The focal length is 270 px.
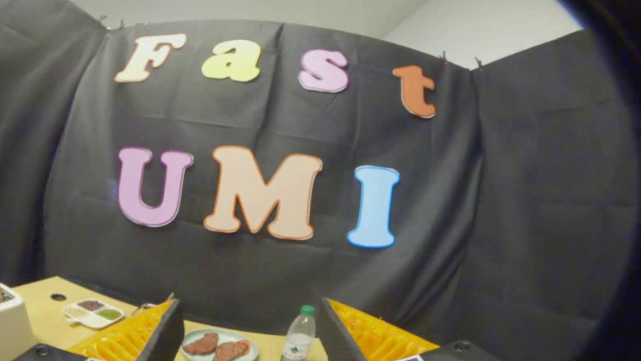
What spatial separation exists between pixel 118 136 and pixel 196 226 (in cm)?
54.4

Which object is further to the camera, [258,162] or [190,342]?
[258,162]

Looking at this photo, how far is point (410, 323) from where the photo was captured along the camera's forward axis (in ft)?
2.689

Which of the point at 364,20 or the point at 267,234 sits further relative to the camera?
the point at 364,20

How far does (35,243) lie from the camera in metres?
0.592

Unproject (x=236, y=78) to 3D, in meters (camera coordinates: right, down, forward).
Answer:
(-0.307, -0.470, 0.957)

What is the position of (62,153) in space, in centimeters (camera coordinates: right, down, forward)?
(-109.7, -17.5, 75.5)

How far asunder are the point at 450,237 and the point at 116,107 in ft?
4.763

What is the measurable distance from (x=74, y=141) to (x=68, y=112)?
21.6cm

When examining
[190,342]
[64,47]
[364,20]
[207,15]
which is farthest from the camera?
[364,20]

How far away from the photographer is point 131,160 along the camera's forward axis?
2.699 ft

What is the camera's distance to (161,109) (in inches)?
34.89

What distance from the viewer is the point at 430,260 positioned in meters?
0.856

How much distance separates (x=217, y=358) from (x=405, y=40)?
8.573 ft

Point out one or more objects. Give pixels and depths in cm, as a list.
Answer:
- bottle (298,339): 48.5 cm
- small divided tray (93,313): 46.0 cm

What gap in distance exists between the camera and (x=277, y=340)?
2.171ft

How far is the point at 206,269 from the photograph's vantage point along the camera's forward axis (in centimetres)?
79.6

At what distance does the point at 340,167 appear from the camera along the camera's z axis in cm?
92.9
